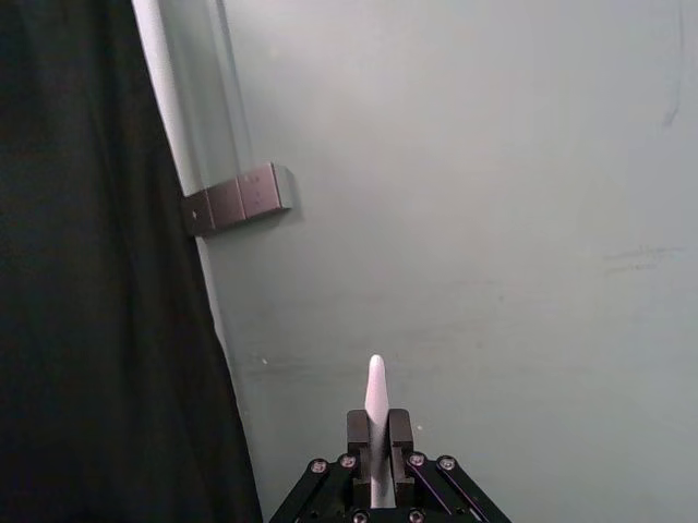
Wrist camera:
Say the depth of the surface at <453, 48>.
That's 65.8 centimetres.

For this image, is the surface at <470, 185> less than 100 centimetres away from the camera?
yes

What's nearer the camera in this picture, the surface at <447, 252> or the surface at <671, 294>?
The surface at <671, 294> is closest.

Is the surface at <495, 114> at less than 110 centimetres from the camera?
yes

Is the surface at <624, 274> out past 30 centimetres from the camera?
yes

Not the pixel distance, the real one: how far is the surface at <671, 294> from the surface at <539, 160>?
That's roughly 25.0 centimetres.

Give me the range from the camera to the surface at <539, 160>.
Around 62.1 centimetres.

